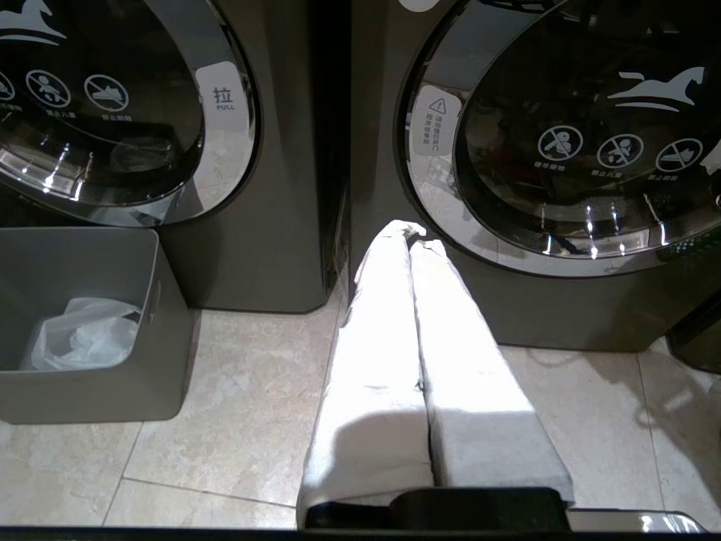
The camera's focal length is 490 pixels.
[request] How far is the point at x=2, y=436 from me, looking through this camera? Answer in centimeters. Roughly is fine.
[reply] approximately 95 cm
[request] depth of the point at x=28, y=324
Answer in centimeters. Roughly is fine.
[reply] approximately 102 cm
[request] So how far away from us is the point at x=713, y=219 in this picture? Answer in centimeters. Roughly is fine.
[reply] approximately 70 cm
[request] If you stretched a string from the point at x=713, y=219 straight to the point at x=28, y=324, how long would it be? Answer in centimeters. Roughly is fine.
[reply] approximately 125 cm
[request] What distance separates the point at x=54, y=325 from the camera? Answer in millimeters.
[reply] approximately 848 mm
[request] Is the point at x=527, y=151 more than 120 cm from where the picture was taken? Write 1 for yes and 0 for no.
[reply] 0
